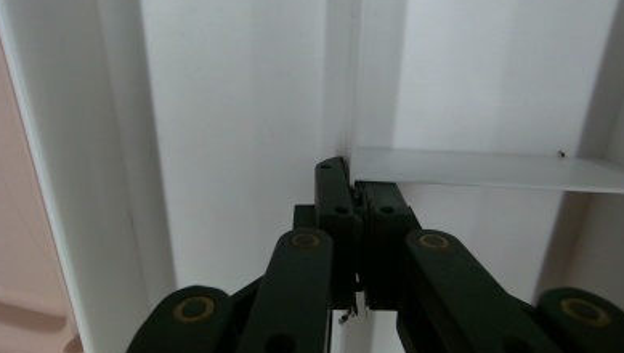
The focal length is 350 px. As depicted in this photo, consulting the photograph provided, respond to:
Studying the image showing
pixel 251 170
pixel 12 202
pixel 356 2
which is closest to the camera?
pixel 356 2

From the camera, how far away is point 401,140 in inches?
3.95

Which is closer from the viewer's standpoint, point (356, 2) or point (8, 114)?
point (356, 2)

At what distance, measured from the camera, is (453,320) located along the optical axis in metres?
0.049

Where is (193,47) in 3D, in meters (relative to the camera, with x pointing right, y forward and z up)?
(-0.034, 0.098, 0.037)

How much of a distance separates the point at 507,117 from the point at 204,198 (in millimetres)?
95

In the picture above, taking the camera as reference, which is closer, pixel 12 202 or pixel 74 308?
pixel 74 308

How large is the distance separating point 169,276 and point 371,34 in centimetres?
10.7

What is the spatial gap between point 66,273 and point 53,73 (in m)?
0.055

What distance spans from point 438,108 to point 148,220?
0.100 m

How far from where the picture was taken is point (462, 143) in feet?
0.324

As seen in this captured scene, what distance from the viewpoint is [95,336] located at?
0.360 feet

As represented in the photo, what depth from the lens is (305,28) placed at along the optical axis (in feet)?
0.305

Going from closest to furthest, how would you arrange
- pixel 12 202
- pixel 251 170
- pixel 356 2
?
1. pixel 356 2
2. pixel 251 170
3. pixel 12 202

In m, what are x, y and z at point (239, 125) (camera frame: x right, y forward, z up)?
(-0.022, 0.105, 0.015)

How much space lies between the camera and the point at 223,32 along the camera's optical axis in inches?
3.77

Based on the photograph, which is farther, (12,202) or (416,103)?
(12,202)

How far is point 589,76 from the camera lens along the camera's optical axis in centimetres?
9.0

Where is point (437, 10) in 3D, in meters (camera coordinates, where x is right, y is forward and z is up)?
(0.033, 0.088, 0.043)

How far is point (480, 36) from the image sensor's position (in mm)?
89

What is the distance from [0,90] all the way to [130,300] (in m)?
0.082

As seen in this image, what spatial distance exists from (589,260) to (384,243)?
75 mm

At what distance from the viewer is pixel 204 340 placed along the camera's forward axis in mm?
49
